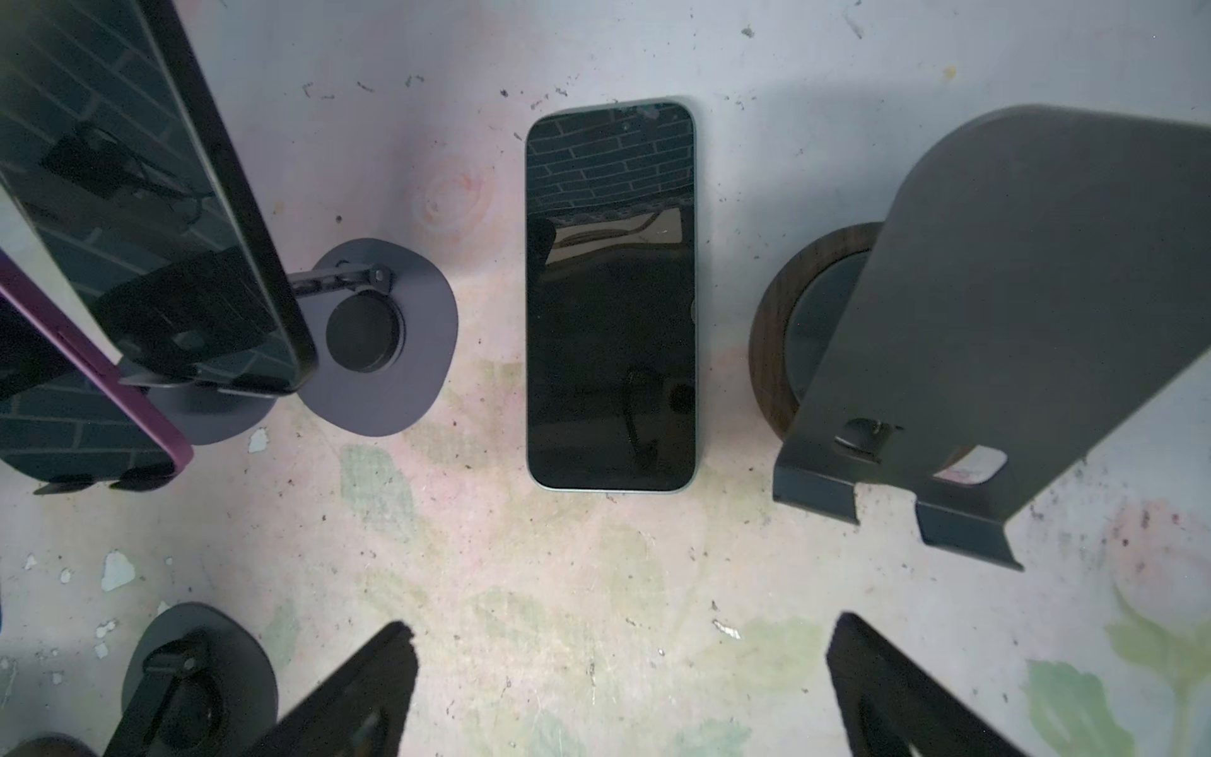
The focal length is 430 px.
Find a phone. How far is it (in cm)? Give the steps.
Location: (612, 335)
Edges: (527, 297), (694, 296)
Span in the image = sqrt((694 - 527)**2 + (297 - 296)**2) = 167 px
Real span ~ 7.0 cm
Depth = focal length * real span / span in the image = 430 * 7.0 / 167 = 18.0 cm
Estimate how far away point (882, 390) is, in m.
0.113
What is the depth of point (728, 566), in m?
0.174
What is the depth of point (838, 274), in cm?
16.2
